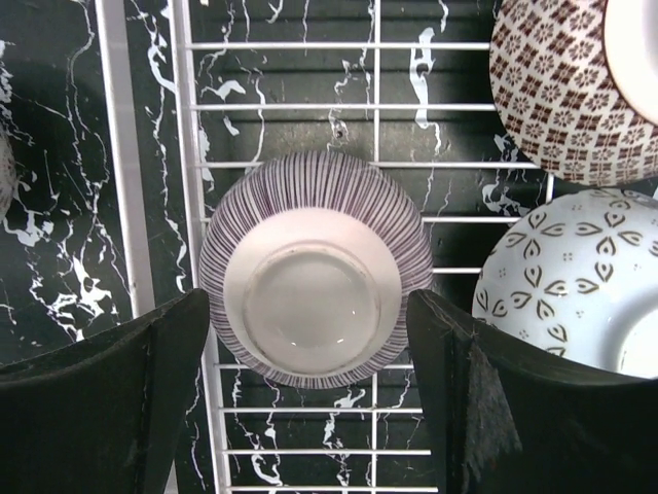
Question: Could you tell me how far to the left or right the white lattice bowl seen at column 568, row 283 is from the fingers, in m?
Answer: 0.103 meters to the right

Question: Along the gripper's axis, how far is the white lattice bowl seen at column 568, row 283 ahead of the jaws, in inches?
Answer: 0.3 inches

